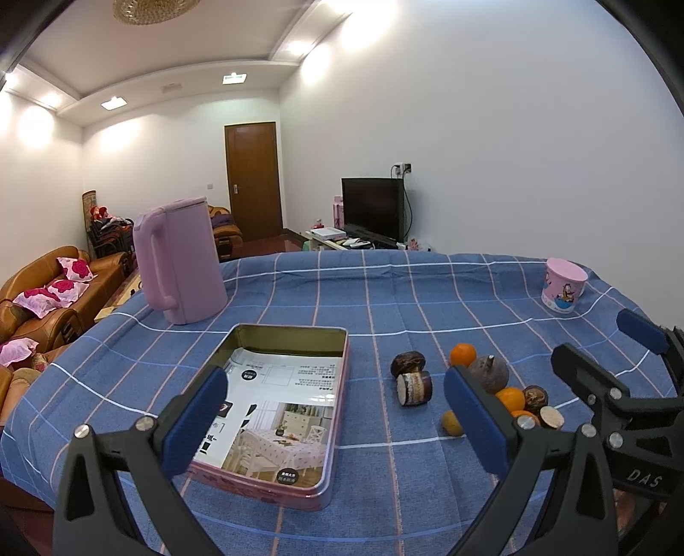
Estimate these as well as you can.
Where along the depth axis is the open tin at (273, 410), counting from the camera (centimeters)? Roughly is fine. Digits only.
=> 25
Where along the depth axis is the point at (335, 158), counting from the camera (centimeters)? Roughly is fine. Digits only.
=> 247
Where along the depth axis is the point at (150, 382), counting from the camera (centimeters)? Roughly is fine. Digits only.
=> 27
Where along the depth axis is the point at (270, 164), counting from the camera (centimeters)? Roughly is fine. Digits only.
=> 397
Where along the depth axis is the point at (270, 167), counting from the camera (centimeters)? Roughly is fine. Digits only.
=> 399
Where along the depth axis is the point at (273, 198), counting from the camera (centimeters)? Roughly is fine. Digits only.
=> 421
